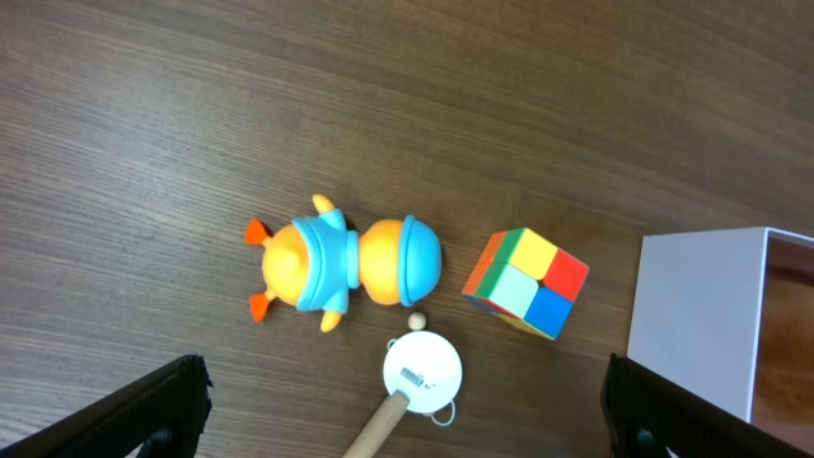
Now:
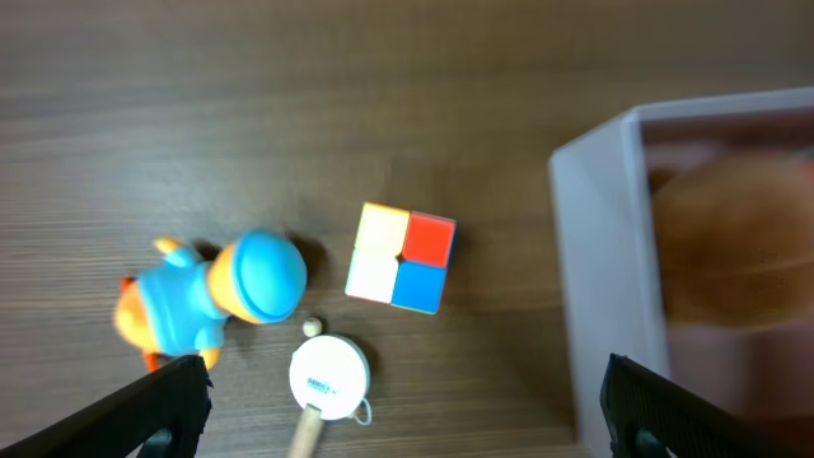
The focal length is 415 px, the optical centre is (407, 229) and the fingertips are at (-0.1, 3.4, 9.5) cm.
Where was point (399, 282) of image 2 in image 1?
[535, 303]
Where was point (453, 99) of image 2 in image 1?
[582, 163]
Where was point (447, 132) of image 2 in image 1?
[569, 188]
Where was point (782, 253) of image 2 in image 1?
out of view
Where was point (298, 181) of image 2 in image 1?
[439, 186]
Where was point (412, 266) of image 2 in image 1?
[549, 293]
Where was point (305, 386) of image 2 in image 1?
[399, 374]
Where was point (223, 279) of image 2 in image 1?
[382, 251]
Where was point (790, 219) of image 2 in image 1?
out of view
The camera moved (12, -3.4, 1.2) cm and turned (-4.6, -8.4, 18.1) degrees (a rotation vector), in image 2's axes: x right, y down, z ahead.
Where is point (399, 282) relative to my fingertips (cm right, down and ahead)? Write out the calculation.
Same point in image 1: (535, 303)
Lens distortion: small
Without the rotation = (535, 303) rotated by (4.6, 8.4, -18.1) degrees = (616, 218)
Parallax in x = 616 - 399 = 217 px
Pixels from centre = 616 - 407 = 209 px
Depth = (focal length × move right - pixels from centre × move ahead) / parallax = (415 × 12 - 209 × 1.2) / 217 = (4980 - 250.8) / 217 = 4729.2 / 217 = 21.8 cm
Right of the camera = (x - centre x) × depth / focal length = (399 - 407) × 21.8 / 415 = -0.4 cm
Down from the camera = (y - centre y) × depth / focal length = (282 - 229) × 21.8 / 415 = 2.8 cm
From the fingertips = (right, down, depth) - fingertips = (-0.4, 2.8, 21.8) - (-0.1, 3.4, 9.5) = (-0.3, -0.6, 12.3) cm
If I closed now, would that point be between the fingertips? no
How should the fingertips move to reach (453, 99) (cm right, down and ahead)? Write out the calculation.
Same point in image 1: (582, 163)
Lens distortion: small
Without the rotation = (582, 163) rotated by (4.6, 8.4, -18.1) degrees = (624, 56)
Parallax in x = 624 - 453 = 171 px
Pixels from centre = 624 - 407 = 217 px
Depth = (focal length × move right - pixels from centre × move ahead) / parallax = (415 × 12 - 217 × 1.2) / 171 = (4980 - 260.4) / 171 = 4719.6 / 171 = 27.6 cm
Right of the camera = (x - centre x) × depth / focal length = (453 - 407) × 27.6 / 415 = 3.1 cm
Down from the camera = (y - centre y) × depth / focal length = (99 - 229) × 27.6 / 415 = -8.6 cm
From the fingertips = (right, down, depth) - fingertips = (3.1, -8.6, 27.6) - (-0.1, 3.4, 9.5) = (3.2, -12.0, 18.1) cm
If I closed now, would that point be between the fingertips? no
